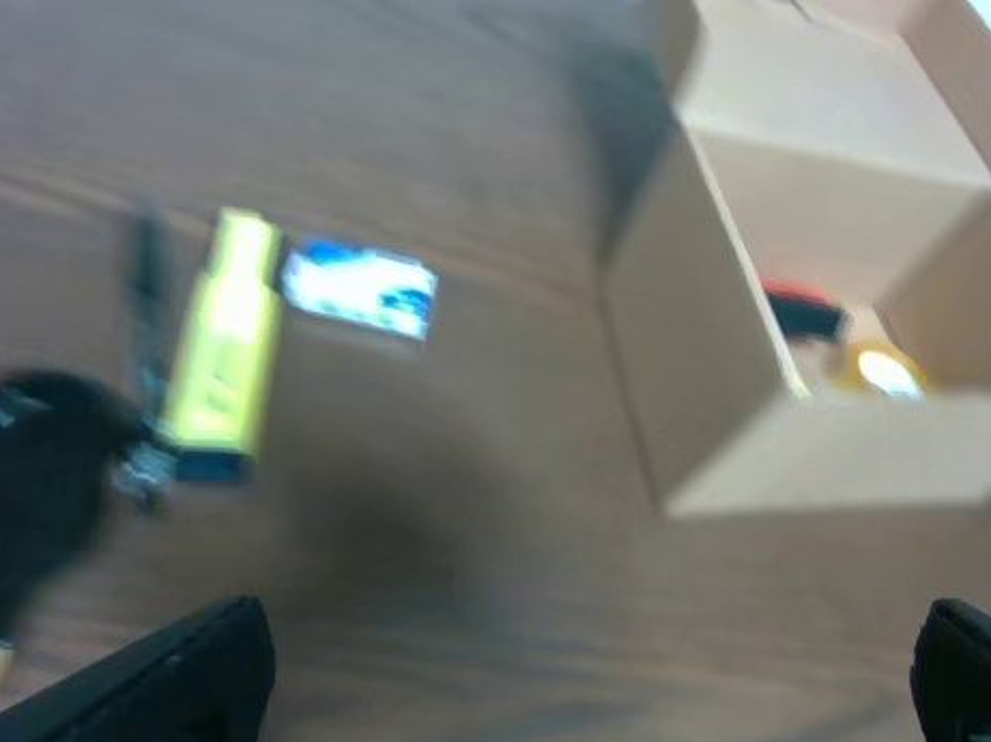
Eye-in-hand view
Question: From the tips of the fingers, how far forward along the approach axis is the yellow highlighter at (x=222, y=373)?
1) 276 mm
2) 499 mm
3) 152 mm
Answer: 3)

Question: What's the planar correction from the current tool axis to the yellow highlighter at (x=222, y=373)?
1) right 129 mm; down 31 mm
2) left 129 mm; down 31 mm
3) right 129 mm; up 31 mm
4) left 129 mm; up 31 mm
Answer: 2)

